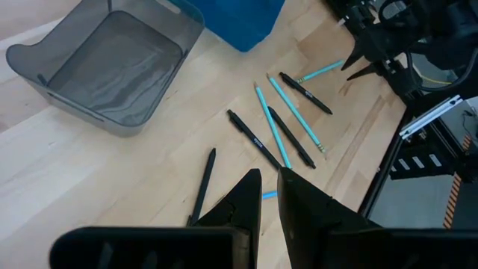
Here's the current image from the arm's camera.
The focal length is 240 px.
> Is the gripper more to the left than the grey bin located at (101,66) is?
no
> Is the tool tip left of the black pen located at (234,119)?
no
> how far is the grey bin located at (101,66) in front of gripper along the direction its pointing
The grey bin located at (101,66): 9.9 inches.
> Is the gripper's aim off the light blue pencil located at (258,89) by no more than 2 inches?
yes
> What distance along the pointing axis separates the jaws from the black pen located at (234,119)?
About 11.4 inches along the axis.
